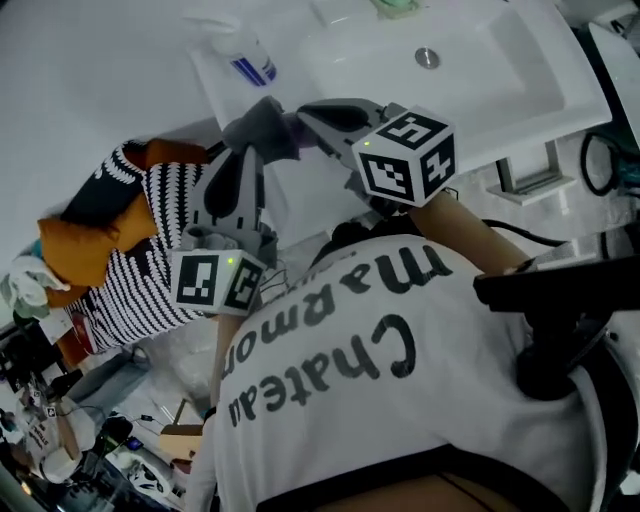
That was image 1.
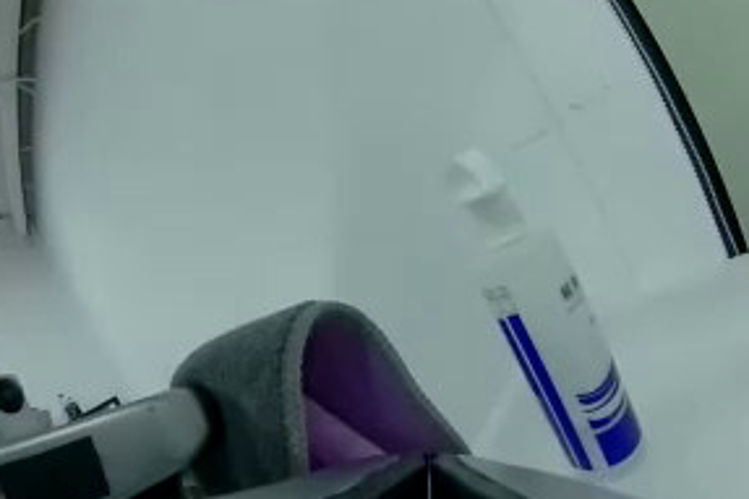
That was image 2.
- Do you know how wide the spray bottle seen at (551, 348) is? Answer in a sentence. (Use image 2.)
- I'd say 5.6 centimeters.
